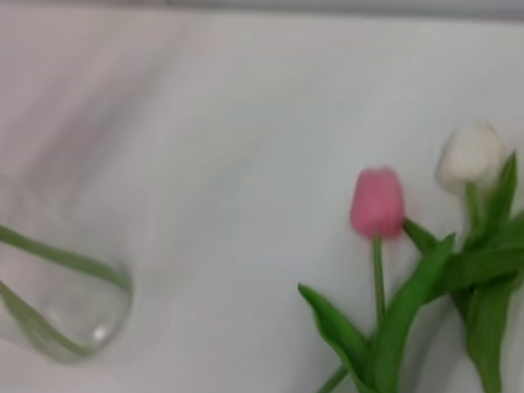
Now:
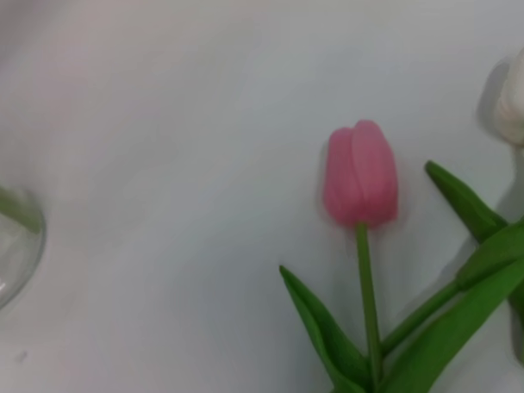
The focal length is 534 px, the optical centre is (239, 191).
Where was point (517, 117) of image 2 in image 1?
[453, 178]
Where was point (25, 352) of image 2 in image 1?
[124, 375]
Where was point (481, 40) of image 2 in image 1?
[436, 118]
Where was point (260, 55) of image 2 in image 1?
[274, 147]
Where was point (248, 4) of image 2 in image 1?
[263, 110]
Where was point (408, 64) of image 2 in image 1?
[383, 142]
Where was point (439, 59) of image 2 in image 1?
[405, 136]
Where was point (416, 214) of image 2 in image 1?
[391, 254]
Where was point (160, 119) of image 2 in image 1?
[205, 201]
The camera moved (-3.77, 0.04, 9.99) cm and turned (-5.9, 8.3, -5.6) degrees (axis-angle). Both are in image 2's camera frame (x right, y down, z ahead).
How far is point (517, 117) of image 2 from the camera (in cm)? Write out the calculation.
Match in image 1: (453, 178)
Lens distortion: small
With the camera's turn undone = (453, 178) rotated by (5.9, -8.3, 5.6) degrees = (371, 141)
Shift in x = 371 − 517 = -146 px
Pixels from centre = 371 − 239 = 132 px
Depth = (focal length × move right − pixels from centre × move ahead) ÷ shift = (534 × (-3.77) − 132 × 9.99) ÷ (-146) = (-2013.18 − 1318.68) ÷ (-146) = -3331.86 ÷ (-146) = 22.8 cm
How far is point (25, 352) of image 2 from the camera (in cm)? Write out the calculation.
Match in image 1: (124, 375)
Lens distortion: small
With the camera's turn undone = (124, 375) rotated by (5.9, -8.3, 5.6) degrees = (29, 306)
Shift in y = 306 − 352 = -46 px
Pixels from centre = 306 − 191 = 115 px
Depth = (focal length × move down − pixels from centre × move ahead) ÷ shift = (534 × 0.04 − 115 × 9.99) ÷ (-46) = (21.36 − 1148.85) ÷ (-46) = -1127.49 ÷ (-46) = 24.5 cm
